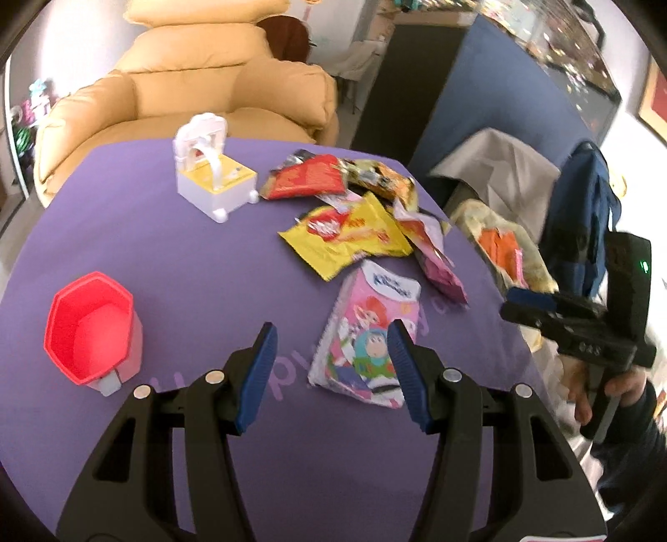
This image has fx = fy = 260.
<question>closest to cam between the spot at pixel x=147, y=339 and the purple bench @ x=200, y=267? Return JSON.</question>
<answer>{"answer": "spot at pixel x=147, y=339"}</answer>
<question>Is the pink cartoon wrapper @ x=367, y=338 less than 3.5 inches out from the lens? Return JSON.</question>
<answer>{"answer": false}</answer>
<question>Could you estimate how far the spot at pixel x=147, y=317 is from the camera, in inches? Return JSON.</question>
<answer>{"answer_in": 5.3}</answer>
